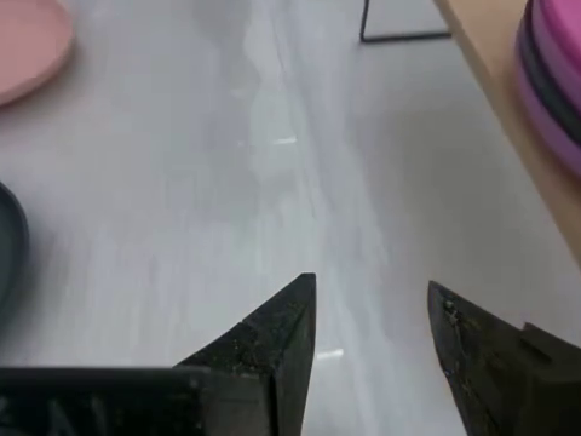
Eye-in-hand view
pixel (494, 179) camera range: 361 mm.
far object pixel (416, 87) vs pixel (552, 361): Pixel (416, 87).
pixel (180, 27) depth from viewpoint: 467 mm.
